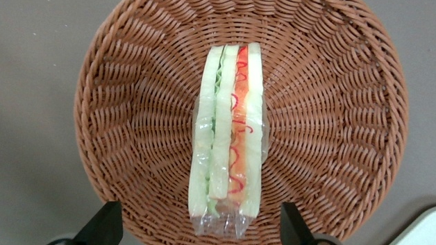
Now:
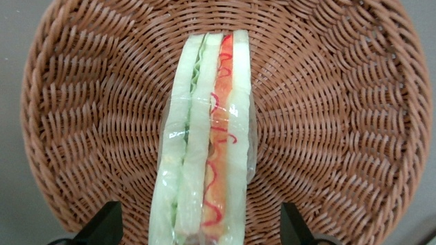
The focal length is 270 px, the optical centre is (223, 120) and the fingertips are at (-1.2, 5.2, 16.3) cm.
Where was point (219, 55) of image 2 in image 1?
[237, 63]
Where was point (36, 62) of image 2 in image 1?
[89, 68]
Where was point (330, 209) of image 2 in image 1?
[327, 192]
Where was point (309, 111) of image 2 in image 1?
[309, 109]
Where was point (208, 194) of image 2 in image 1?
[232, 170]
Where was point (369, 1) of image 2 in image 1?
[357, 21]
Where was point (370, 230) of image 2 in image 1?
[360, 207]
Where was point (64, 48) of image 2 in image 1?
[111, 57]
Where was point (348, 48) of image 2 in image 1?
[342, 57]
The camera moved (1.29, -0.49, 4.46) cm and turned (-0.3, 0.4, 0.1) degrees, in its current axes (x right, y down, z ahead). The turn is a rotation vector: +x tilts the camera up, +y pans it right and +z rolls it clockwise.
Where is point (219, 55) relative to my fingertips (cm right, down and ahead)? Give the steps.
Same point in image 1: (237, 63)
Lens distortion: small
Without the rotation = (237, 63) rotated by (0.3, -0.4, -0.1) degrees = (235, 62)
Disparity in x = 235 - 219 = 16 px
Pixels from centre = 235 - 223 = 12 px
Depth = (focal length * move right - pixels from centre * move ahead) / disparity = (270 * 1.29 - 12 * 4.46) / 16 = (348.3 - 53.52) / 16 = 294.78 / 16 = 18.4 cm
Right of the camera = (x - centre x) * depth / focal length = (219 - 223) * 18.4 / 270 = -0.3 cm
Down from the camera = (y - centre y) * depth / focal length = (55 - 120) * 18.4 / 270 = -4.4 cm
From the fingertips = (right, down, depth) - fingertips = (-0.3, -4.4, 18.4) - (-1.2, 5.2, 16.3) = (0.9, -9.6, 2.1) cm
Would the fingertips close on that exact spot? no
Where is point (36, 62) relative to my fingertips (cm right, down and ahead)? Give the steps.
Same point in image 1: (89, 68)
Lens distortion: small
Without the rotation = (89, 68) rotated by (0.3, -0.4, -0.1) degrees = (86, 67)
Disparity in x = 86 - 36 = 50 px
Pixels from centre = 86 - 223 = -137 px
Depth = (focal length * move right - pixels from centre * move ahead) / disparity = (270 * 1.29 - (-137) * 4.46) / 50 = (348.3 - (-611.02)) / 50 = 959.32 / 50 = 19.2 cm
Right of the camera = (x - centre x) * depth / focal length = (36 - 223) * 19.2 / 270 = -13.3 cm
Down from the camera = (y - centre y) * depth / focal length = (62 - 120) * 19.2 / 270 = -4.1 cm
From the fingertips = (right, down, depth) - fingertips = (-13.3, -4.1, 19.2) - (-1.2, 5.2, 16.3) = (-12.1, -9.3, 2.9) cm
Would the fingertips close on that exact spot? no
